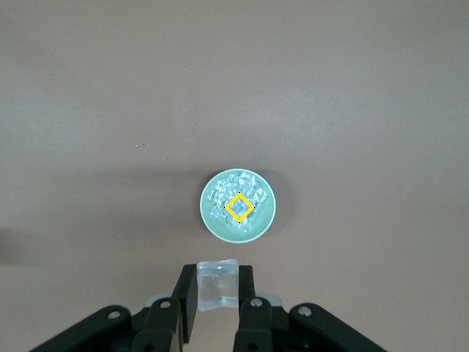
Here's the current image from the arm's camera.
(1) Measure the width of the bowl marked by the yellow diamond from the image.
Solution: around 137 millimetres
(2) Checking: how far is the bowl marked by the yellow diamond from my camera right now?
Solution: around 533 millimetres
